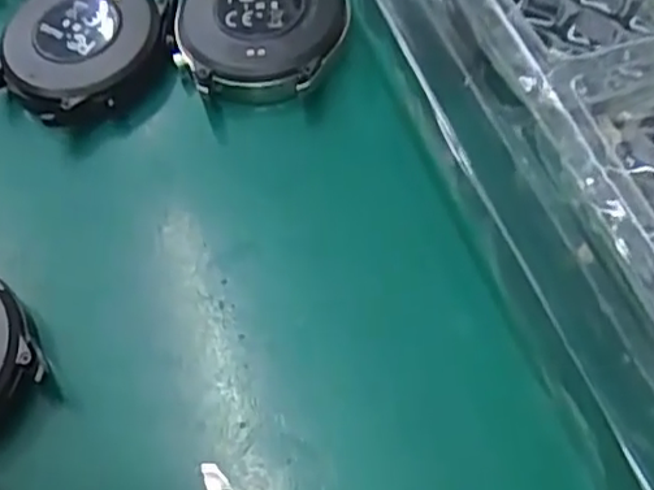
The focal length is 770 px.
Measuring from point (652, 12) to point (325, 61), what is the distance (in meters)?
0.073

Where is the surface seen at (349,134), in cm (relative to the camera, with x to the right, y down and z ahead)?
(0.5, -2.9, 20.5)

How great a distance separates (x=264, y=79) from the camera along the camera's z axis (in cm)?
19.6

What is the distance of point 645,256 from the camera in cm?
12.3

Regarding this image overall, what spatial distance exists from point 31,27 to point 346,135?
9.1 cm

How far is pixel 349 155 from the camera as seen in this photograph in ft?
0.679

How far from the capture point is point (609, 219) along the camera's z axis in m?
0.127

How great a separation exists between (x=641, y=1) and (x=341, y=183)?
0.272ft

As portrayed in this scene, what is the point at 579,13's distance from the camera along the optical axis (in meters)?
0.151

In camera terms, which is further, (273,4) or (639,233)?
(273,4)

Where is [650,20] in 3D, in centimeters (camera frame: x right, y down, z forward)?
(6.1, -4.2, 15.5)

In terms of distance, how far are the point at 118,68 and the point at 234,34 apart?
3.1cm

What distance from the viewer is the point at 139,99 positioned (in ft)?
0.649

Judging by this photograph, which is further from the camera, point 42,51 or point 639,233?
point 42,51

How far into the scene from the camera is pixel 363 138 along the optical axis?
207 mm

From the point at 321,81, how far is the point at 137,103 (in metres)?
0.048

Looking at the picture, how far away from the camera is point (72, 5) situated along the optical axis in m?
0.210

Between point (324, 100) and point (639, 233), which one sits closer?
point (639, 233)

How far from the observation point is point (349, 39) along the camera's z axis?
0.201 m

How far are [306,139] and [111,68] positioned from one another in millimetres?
54

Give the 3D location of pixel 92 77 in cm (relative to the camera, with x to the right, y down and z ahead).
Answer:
(-6.0, -4.3, 19.7)
